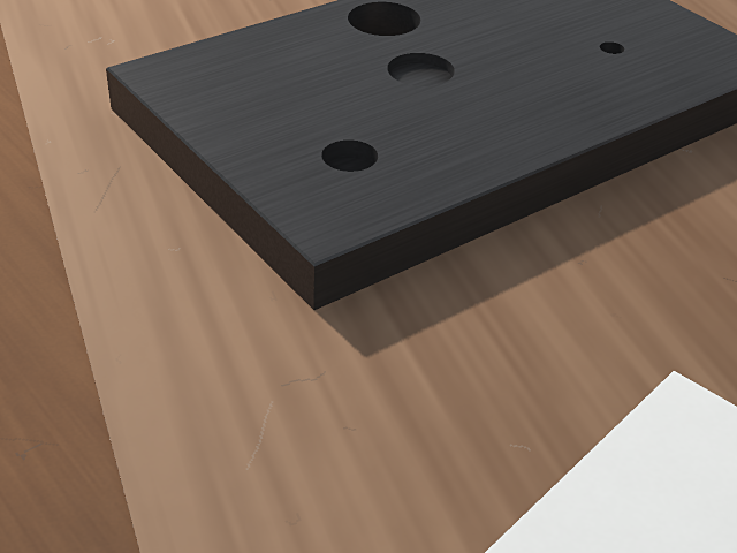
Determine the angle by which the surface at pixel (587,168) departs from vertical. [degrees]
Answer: approximately 0°
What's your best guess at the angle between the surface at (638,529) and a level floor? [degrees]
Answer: approximately 0°
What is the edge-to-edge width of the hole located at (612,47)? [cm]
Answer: approximately 0.7 cm
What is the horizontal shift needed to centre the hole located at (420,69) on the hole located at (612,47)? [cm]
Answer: approximately 5.3 cm
